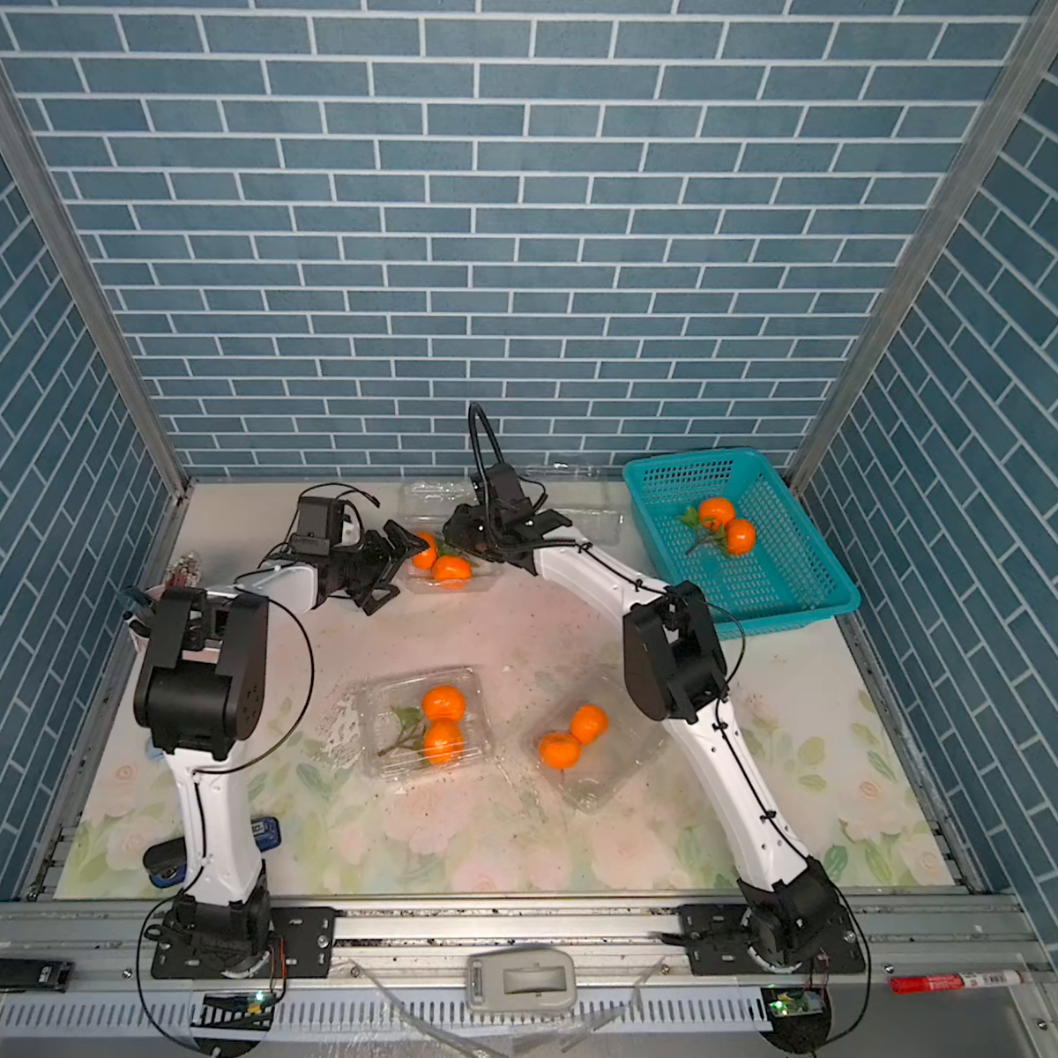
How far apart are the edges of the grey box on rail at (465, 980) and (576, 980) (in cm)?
11.7
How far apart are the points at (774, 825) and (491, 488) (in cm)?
50.4
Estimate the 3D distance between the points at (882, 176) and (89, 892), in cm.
136.3
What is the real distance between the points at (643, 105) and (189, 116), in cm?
55.5
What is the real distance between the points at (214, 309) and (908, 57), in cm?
95.4
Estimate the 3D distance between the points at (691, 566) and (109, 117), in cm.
104.8
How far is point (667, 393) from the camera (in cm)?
112.0
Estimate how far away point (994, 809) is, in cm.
81.9
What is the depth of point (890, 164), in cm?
84.6
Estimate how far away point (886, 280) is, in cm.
96.6
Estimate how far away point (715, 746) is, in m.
0.672
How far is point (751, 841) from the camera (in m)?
0.664
